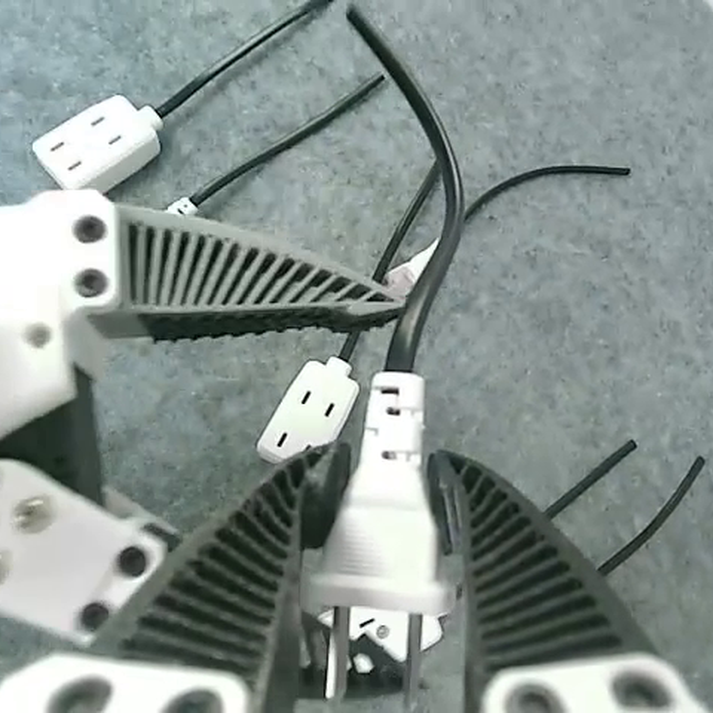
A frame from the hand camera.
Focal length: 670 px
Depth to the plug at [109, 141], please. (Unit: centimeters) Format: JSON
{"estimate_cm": 31.5}
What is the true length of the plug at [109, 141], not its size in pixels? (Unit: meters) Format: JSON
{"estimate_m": 0.058}
